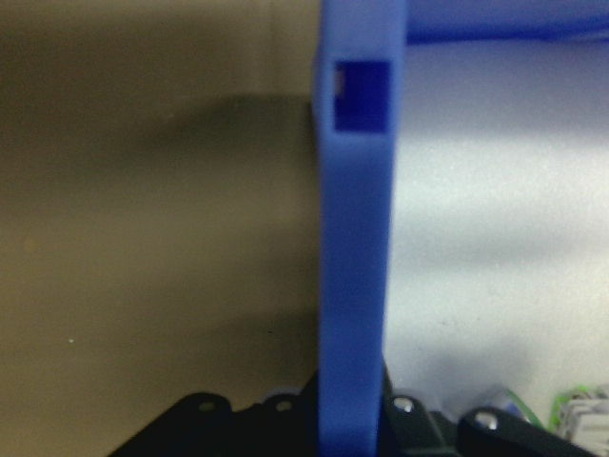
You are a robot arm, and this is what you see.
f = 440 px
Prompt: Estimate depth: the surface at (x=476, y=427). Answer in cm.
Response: 10.1

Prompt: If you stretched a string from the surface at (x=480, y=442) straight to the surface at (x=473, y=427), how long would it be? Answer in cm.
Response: 0.4

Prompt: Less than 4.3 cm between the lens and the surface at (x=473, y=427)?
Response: nope

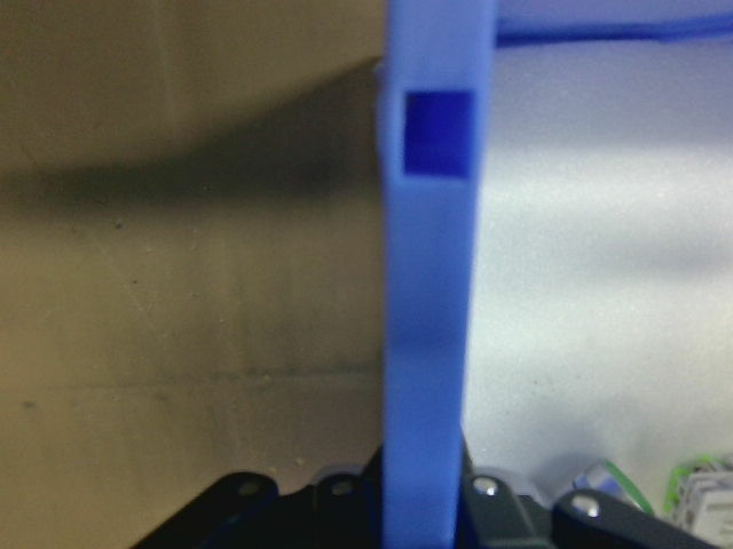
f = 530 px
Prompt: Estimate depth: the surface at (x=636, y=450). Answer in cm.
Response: 22.2

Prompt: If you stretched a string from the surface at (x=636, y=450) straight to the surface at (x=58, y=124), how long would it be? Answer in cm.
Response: 25.4

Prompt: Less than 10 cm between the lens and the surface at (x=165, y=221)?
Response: nope

